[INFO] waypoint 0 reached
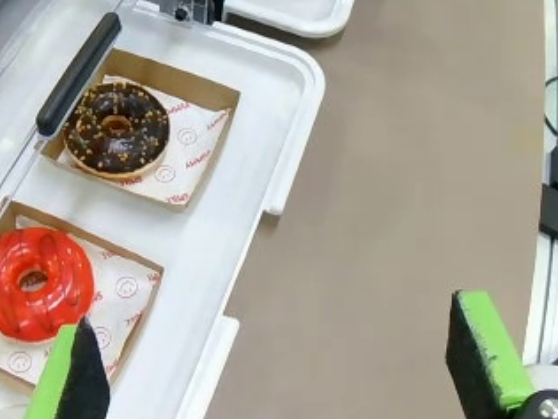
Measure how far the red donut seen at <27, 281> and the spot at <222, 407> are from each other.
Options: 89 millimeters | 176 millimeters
176 millimeters
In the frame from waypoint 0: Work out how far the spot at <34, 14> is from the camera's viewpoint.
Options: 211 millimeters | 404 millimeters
404 millimeters
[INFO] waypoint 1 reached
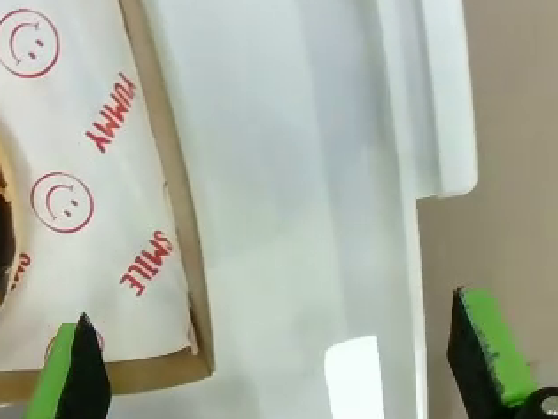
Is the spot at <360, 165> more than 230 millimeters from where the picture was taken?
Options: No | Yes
No
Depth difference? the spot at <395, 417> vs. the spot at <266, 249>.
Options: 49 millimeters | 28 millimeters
28 millimeters
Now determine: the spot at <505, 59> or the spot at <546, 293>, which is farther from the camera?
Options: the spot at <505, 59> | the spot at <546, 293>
the spot at <546, 293>
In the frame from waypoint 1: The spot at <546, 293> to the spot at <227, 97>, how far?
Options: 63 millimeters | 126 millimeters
126 millimeters
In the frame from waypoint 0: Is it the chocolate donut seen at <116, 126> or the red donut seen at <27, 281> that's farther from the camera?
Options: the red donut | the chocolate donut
the chocolate donut
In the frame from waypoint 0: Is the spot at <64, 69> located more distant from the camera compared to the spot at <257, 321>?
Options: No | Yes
No
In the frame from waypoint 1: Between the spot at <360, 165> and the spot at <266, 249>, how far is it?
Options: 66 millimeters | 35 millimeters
35 millimeters
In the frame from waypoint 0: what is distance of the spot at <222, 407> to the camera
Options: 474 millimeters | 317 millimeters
474 millimeters
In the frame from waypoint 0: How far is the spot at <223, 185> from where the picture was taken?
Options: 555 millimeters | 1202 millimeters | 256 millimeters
555 millimeters
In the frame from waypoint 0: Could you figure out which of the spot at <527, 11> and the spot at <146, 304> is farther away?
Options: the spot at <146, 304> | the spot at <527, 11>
the spot at <527, 11>
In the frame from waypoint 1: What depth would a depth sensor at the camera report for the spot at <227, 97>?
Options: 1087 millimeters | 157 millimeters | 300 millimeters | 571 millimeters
157 millimeters
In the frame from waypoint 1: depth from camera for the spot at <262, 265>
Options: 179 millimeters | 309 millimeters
179 millimeters
